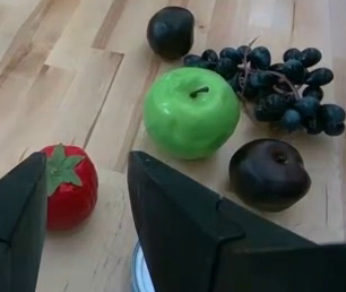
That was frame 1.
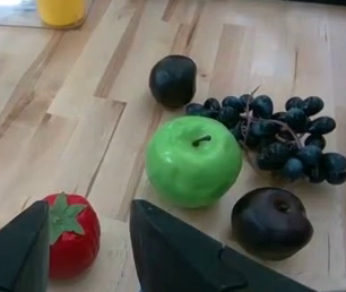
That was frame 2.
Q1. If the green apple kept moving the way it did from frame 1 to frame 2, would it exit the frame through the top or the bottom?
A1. The bottom.

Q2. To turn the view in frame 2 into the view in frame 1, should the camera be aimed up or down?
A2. Down.

